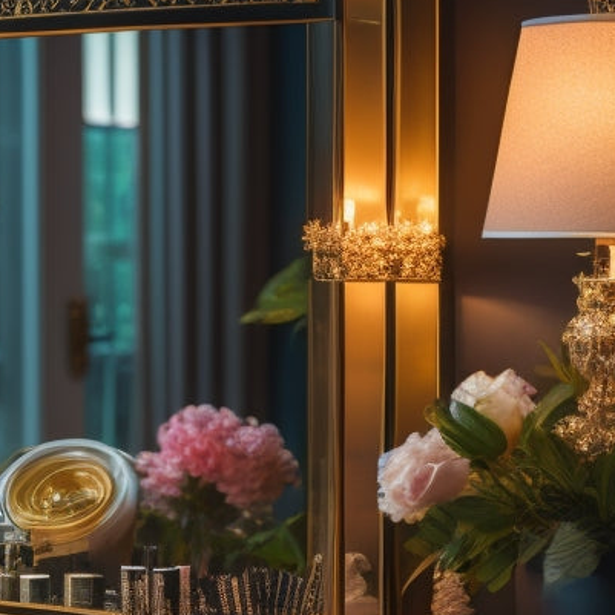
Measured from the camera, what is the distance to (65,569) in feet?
8.14

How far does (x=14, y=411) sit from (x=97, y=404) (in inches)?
5.5

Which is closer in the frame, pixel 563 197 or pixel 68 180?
pixel 563 197

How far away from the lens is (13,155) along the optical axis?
257 cm

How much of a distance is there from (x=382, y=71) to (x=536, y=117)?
0.88 ft

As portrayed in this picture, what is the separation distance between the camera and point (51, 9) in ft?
8.09

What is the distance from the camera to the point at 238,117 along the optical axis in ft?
7.78

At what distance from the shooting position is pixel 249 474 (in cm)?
236

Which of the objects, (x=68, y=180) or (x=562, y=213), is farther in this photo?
(x=68, y=180)

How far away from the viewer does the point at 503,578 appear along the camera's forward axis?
2.12 metres

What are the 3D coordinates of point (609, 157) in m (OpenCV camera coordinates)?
(0.32, -0.16, 2.11)

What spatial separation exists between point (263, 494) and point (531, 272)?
1.42 feet

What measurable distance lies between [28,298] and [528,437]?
767 mm

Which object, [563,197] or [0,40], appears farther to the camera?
[0,40]

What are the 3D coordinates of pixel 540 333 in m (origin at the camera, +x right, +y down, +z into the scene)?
(0.29, 0.03, 2.44)

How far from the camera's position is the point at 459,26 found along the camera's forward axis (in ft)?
8.09

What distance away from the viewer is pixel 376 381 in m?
2.34

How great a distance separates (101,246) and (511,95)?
0.58 meters

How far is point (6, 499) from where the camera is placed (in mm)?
2542

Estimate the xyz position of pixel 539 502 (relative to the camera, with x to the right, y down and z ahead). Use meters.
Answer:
(0.25, 0.21, 2.10)

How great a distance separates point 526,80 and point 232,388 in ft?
1.73
